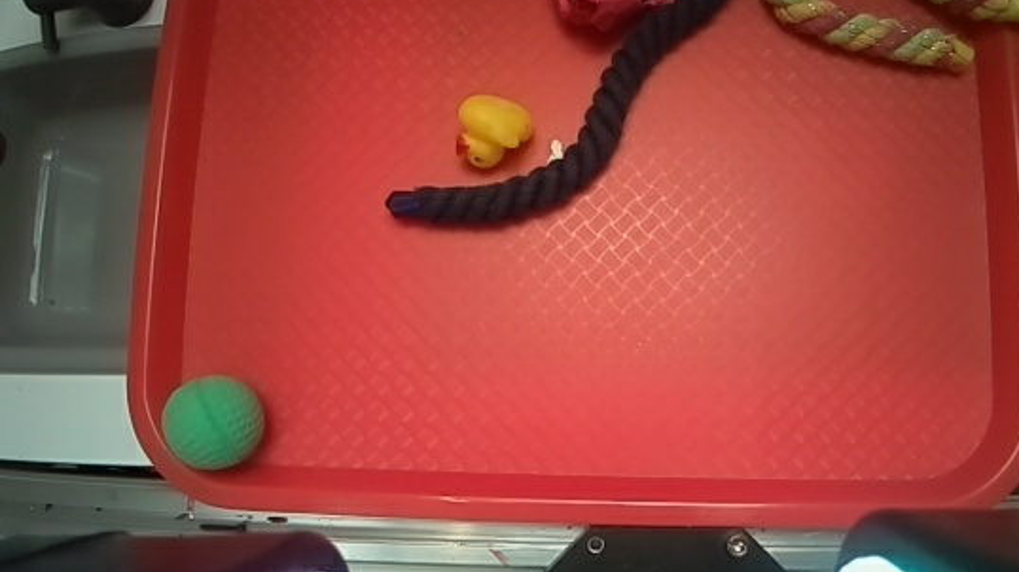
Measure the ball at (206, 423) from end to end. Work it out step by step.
Real size ~ 4.5 cm
Edge pixels: (161, 423), (264, 423)
Size in pixels = 264 - 161 = 103 px
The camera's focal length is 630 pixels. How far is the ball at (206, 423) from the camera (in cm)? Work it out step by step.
Distance = focal length * real size / size in pixels = 630 * 4.5 / 103 = 27.5 cm
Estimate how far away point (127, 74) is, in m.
0.321
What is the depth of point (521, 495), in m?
0.276
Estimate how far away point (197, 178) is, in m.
0.307
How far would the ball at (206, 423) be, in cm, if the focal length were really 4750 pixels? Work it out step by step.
Distance = focal length * real size / size in pixels = 4750 * 4.5 / 103 = 207.5 cm
